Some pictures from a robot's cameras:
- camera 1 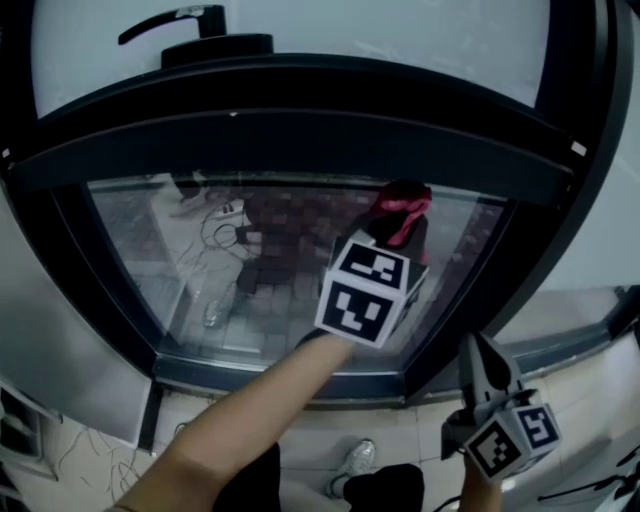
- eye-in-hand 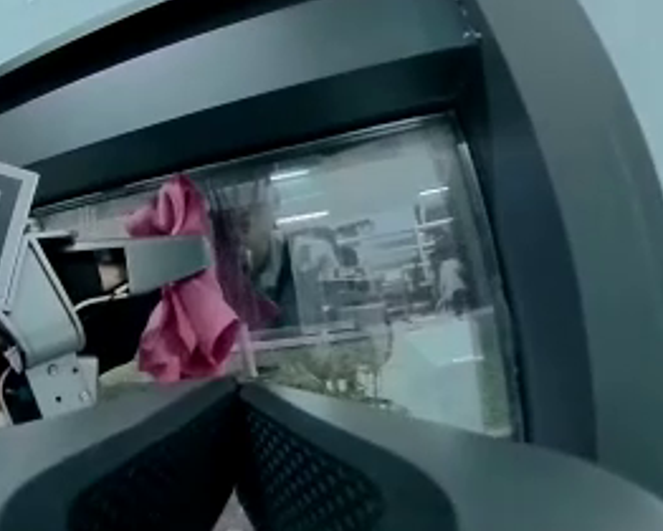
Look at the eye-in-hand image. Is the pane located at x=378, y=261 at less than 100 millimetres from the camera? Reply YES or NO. NO
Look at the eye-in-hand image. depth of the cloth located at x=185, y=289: 238 millimetres
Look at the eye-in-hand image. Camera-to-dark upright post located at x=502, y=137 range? 215 millimetres
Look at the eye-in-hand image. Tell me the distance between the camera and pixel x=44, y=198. 287 millimetres
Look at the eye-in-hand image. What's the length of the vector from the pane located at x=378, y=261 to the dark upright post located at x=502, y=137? 139 millimetres
